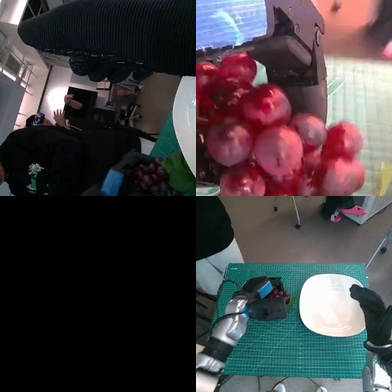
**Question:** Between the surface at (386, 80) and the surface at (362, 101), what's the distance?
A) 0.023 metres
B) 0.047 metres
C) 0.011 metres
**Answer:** B

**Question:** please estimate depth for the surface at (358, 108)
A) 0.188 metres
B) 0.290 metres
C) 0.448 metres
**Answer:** B

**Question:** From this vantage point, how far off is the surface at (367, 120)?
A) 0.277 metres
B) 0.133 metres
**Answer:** A

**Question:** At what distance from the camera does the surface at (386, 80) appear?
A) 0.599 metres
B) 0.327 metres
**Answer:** B

